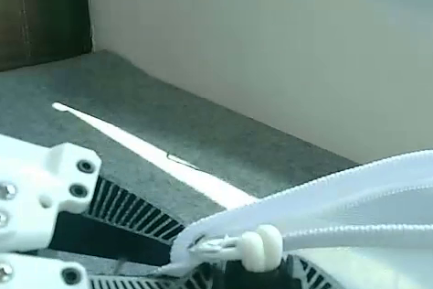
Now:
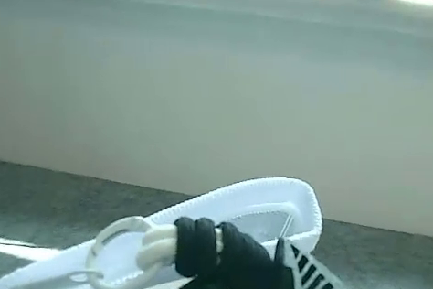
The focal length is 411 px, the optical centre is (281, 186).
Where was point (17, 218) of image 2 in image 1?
[186, 141]
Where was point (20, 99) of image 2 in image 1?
[204, 34]
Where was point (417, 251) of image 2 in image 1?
out of view
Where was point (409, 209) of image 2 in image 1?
out of view
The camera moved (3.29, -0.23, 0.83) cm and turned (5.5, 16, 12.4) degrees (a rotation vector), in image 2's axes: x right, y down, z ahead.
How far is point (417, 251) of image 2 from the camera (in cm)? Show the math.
Same point in image 1: out of view, so can't triangulate
Depth: about 48.3 cm
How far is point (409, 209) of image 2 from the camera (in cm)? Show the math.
Same point in image 1: out of view, so can't triangulate
Depth: about 50.5 cm
